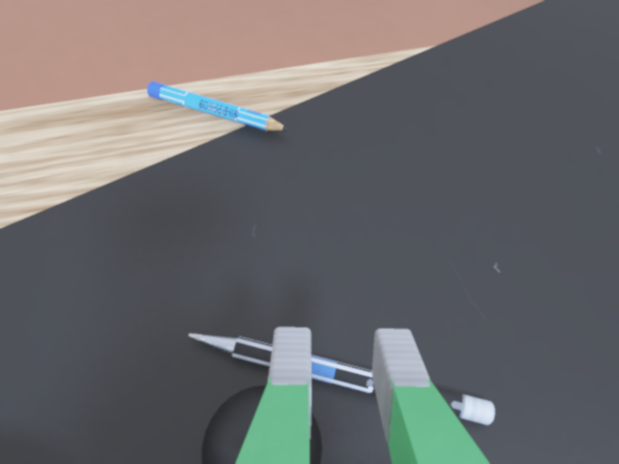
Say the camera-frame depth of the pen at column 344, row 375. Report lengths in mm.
The pen at column 344, row 375 sits about 194mm away.
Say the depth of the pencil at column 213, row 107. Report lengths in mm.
The pencil at column 213, row 107 sits about 282mm away.
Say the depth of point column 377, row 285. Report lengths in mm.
Point column 377, row 285 sits about 228mm away.
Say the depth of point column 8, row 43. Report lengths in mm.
Point column 8, row 43 sits about 1411mm away.
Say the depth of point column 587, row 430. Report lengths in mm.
Point column 587, row 430 sits about 194mm away.
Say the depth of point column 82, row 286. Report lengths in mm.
Point column 82, row 286 sits about 221mm away.
